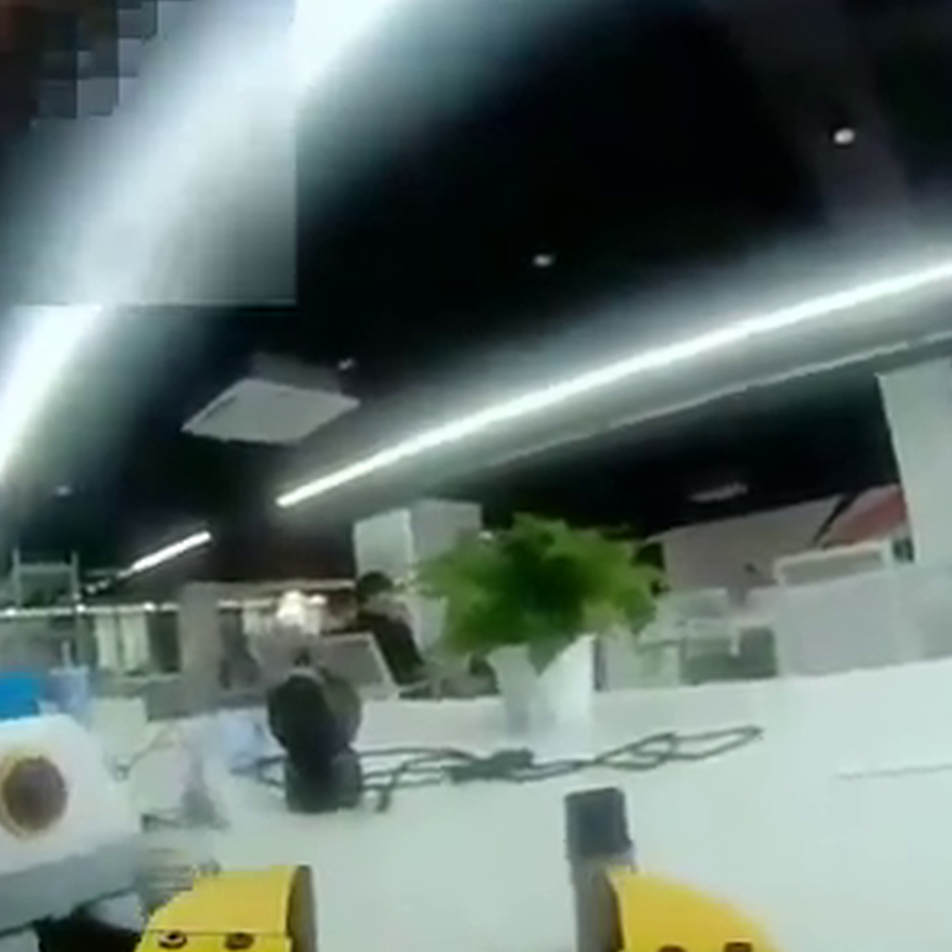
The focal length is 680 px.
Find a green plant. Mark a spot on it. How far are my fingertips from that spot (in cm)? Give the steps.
Where the fingertips would meet: at (538, 829), depth: about 12.8 cm
Green plant: at (532, 586), depth: about 91.9 cm
Ahead = object depth - fingertip depth = 91.9 - 12.8 = 79.1 cm
Right of the fingertips: about 5.7 cm
Down from the fingertips: about -0.8 cm
Total distance = sqrt(ahead^2 + right^2 + down^2) = sqrt(79.1^2 + 5.7^2 + (-0.8)^2) = 79.3 cm
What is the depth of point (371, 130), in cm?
210.7
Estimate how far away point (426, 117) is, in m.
2.08
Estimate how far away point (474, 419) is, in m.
4.49
